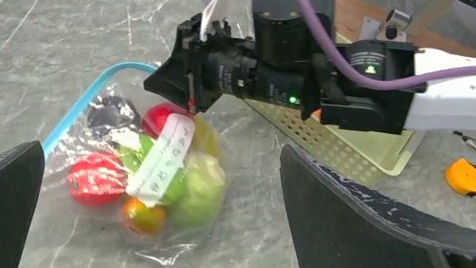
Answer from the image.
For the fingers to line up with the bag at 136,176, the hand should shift 4.2 centimetres to the left.
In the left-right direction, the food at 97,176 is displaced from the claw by 8.7 centimetres to the left.
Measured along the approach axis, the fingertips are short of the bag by 14.2 centimetres.
